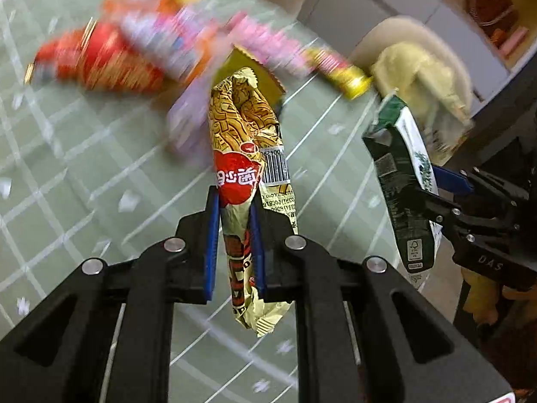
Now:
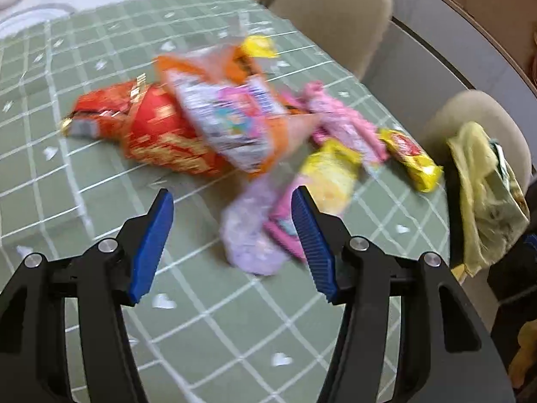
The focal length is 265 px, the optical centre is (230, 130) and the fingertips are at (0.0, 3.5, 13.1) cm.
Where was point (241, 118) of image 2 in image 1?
[173, 38]
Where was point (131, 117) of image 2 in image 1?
[83, 50]
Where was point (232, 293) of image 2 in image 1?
[187, 184]
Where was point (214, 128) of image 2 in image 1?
[151, 47]
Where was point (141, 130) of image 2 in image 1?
[93, 59]
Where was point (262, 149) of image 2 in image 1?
[192, 61]
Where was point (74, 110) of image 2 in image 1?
[35, 58]
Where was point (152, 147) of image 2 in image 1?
[102, 70]
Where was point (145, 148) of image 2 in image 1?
[97, 72]
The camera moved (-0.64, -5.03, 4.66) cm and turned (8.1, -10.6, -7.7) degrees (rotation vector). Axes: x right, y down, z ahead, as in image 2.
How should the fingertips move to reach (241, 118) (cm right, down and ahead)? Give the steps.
In image 1: (173, 38)
Lens distortion: too large to triangulate
Depth ≈ 20.4 cm
Right of the camera = (x − centre x) × depth / focal length = (241 − 230) × 20.4 / 265 = 0.8 cm
Down from the camera = (y − centre y) × depth / focal length = (118 − 130) × 20.4 / 265 = -0.9 cm
From the fingertips = (right, down, depth) − fingertips = (0.8, -0.9, 20.4) − (0.0, 3.5, 13.1) = (0.8, -4.4, 7.3) cm
Between the fingers? no
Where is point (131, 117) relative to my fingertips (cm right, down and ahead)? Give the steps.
In image 1: (83, 50)
Lens distortion: too large to triangulate
Depth ≈ 19.3 cm
Right of the camera ≈ -7.6 cm
Down from the camera ≈ -1.0 cm
From the fingertips = (right, down, depth) − fingertips = (-7.6, -1.0, 19.3) − (0.0, 3.5, 13.1) = (-7.6, -4.5, 6.2) cm
Between the fingers? no
